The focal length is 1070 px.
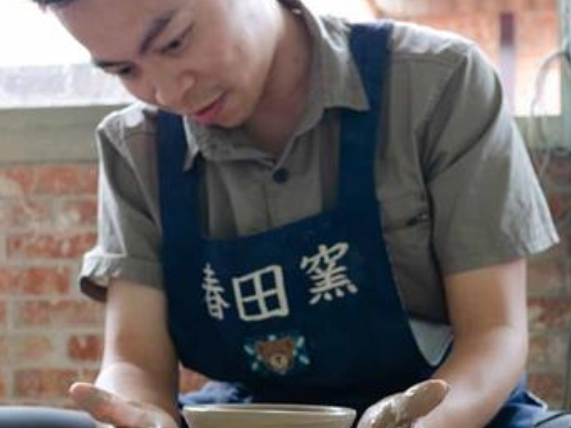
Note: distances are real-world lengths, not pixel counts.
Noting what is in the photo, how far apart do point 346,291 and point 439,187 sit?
179mm

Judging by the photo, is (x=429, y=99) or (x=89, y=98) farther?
(x=89, y=98)

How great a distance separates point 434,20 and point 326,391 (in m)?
1.56

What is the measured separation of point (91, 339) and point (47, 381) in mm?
131

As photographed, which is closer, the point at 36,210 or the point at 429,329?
the point at 429,329

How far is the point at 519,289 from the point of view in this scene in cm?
133

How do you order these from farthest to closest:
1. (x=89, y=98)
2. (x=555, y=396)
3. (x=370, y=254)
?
(x=89, y=98) → (x=555, y=396) → (x=370, y=254)

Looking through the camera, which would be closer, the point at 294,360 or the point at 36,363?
the point at 294,360

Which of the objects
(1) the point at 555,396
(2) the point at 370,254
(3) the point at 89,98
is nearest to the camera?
(2) the point at 370,254

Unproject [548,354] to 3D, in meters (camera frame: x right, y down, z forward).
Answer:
(0.50, 0.27, 2.01)

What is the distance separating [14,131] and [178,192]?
1.02 meters

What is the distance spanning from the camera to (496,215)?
4.32 ft

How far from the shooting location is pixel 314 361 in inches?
53.3

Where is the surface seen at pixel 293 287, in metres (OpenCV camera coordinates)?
(0.01, 0.09, 1.34)

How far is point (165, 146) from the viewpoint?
144 centimetres

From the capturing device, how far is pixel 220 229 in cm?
143

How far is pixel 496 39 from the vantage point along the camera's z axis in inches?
104

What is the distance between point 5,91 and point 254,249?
49.8 inches

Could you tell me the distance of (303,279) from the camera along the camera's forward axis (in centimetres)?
134

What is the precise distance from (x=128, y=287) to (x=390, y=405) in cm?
64

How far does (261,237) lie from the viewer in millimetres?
1348

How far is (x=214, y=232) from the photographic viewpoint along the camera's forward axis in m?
1.43

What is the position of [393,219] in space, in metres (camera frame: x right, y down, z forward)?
(0.14, 0.01, 1.36)
